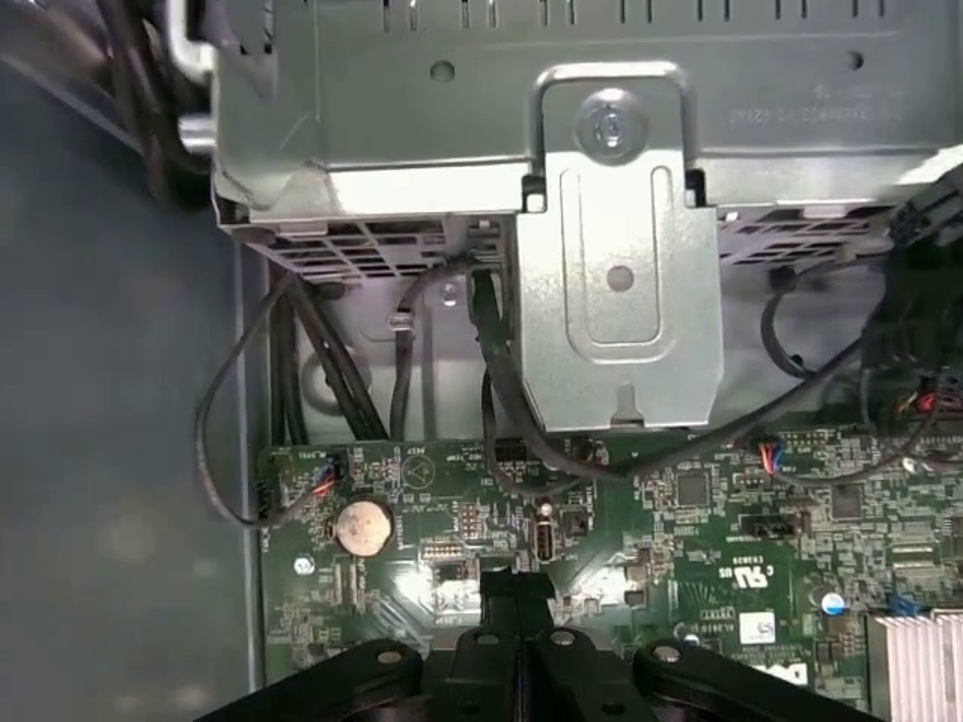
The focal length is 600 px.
Which way should a wrist camera swing, left or right, to re-center its view from the metal drive cage to the round coin battery at (363, 524)?
Answer:
left
Applying a synthetic depth-of-field filter focused right near the lens, which would lose more detail, the metal drive cage or the round coin battery at (363, 524)?
Answer:
the round coin battery
If something were placed exactly halfway between the metal drive cage and the round coin battery at (363, 524), would it appear to the left of the metal drive cage?
Answer:
yes
Would a line sliding down from the top of the photo reach the round coin battery at (363, 524) before the metal drive cage?
Answer:
no
In a camera coordinate system whose z axis points into the scene, would the round coin battery at (363, 524) sit at a lower z than the metal drive cage?
Answer:
no
